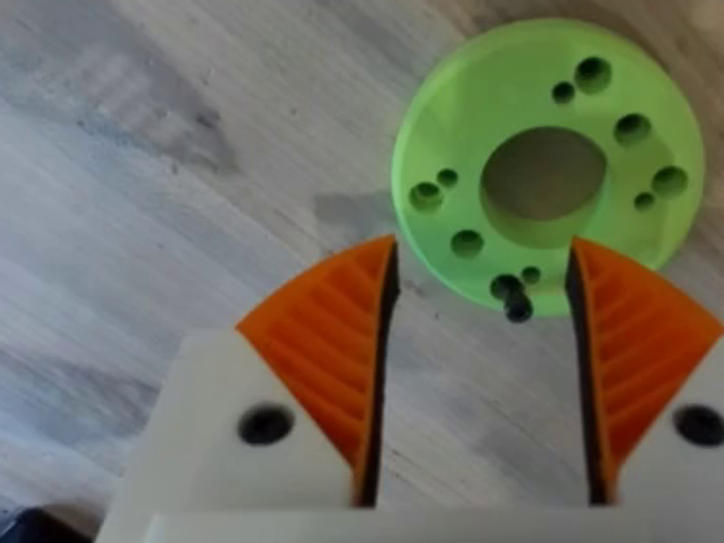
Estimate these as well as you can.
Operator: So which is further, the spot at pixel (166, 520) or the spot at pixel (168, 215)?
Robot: The spot at pixel (168, 215)
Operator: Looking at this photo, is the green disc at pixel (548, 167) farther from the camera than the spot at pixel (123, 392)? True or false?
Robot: False
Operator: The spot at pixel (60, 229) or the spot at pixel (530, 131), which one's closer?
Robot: The spot at pixel (530, 131)
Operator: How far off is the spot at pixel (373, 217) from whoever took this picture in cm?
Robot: 23.1 centimeters
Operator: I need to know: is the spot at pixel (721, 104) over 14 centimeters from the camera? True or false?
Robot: True
